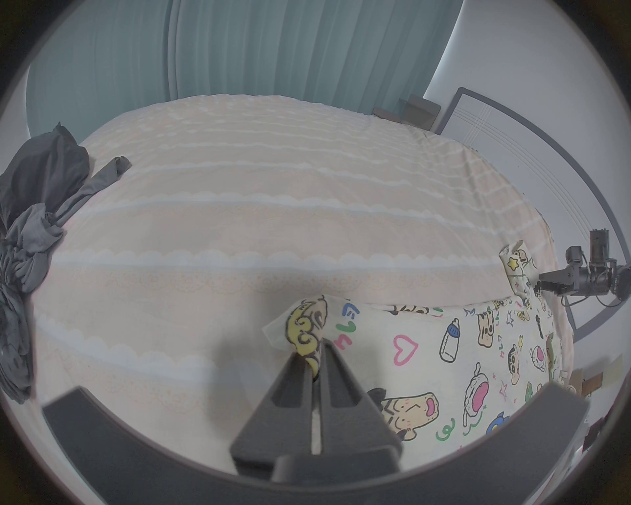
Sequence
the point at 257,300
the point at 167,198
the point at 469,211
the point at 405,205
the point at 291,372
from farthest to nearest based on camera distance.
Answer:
the point at 469,211, the point at 405,205, the point at 167,198, the point at 257,300, the point at 291,372

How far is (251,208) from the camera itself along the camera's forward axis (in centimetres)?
15.8

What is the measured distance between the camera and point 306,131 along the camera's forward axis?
33.6 centimetres

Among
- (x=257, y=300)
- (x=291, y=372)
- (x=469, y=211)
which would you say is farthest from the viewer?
(x=469, y=211)

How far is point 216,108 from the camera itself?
0.389 meters

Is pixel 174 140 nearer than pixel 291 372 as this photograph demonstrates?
No

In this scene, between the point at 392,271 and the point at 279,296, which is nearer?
the point at 279,296

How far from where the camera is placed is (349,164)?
264 millimetres

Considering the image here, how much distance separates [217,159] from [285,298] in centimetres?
22.2

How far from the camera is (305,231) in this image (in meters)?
0.154

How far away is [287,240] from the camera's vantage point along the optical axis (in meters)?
0.144

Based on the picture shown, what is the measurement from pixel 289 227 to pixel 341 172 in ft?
0.467

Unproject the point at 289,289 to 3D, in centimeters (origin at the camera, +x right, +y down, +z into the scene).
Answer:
(-1.8, 2.6, 11.8)

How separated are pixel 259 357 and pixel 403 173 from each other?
37.4 centimetres

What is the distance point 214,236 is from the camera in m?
0.131

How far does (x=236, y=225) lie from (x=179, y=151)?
21.7 cm

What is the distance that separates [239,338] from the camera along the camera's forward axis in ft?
0.304

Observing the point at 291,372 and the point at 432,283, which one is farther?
the point at 432,283

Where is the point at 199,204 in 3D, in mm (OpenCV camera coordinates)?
(-116, -49, 149)

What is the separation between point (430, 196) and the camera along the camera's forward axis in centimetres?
27.0

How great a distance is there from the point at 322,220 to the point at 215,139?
265mm

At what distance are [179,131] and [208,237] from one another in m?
0.344

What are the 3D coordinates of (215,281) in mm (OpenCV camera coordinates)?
(-71, 21, 110)
